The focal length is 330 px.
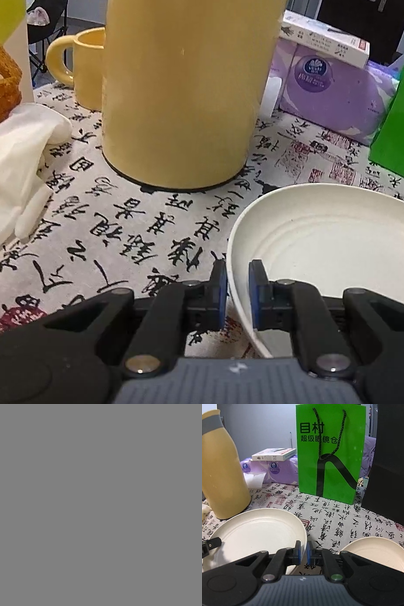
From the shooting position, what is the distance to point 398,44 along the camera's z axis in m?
3.44

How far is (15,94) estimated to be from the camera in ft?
0.91

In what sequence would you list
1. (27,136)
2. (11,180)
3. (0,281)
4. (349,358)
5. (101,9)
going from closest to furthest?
(349,358)
(0,281)
(11,180)
(27,136)
(101,9)

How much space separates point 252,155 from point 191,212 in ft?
0.35

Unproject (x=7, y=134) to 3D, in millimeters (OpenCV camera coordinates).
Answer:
(-169, -55, 239)

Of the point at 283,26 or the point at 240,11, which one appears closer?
the point at 240,11

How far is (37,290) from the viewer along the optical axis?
184 mm

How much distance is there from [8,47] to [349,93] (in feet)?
1.26

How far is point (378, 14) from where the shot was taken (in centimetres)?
336.7

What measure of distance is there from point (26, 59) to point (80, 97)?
0.09 metres

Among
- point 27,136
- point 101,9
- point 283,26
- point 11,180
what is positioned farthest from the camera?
point 101,9

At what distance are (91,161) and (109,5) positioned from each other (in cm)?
13.9

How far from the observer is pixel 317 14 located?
12.163 ft

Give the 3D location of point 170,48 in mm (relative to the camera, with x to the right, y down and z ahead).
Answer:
(-22, -98, 193)

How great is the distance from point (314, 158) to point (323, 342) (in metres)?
0.30

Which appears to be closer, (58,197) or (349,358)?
(349,358)

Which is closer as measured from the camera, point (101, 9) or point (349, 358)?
point (349, 358)

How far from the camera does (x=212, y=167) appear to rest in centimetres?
26.5

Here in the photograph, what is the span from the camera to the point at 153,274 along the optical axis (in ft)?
0.68

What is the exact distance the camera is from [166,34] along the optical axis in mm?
187

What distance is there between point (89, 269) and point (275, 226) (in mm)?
126

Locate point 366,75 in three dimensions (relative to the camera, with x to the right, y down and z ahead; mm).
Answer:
(194, -151, 333)

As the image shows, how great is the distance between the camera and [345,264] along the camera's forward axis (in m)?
0.20
